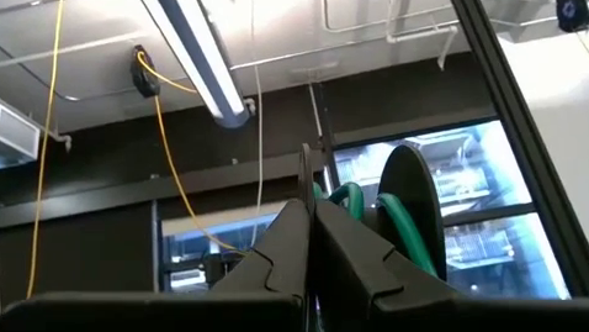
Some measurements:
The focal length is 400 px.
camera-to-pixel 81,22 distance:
2.51 meters.
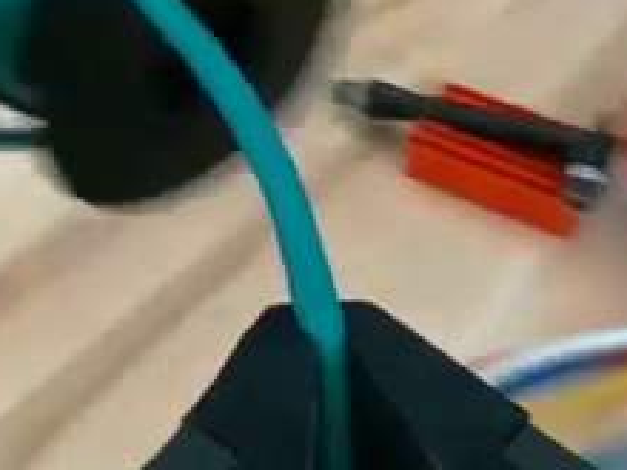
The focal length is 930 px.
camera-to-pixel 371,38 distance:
0.41 meters.
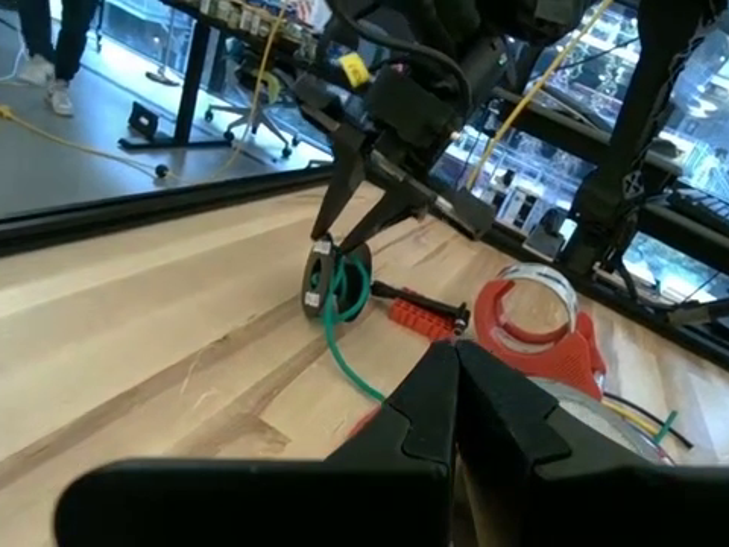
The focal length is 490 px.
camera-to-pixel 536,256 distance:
0.71 meters.
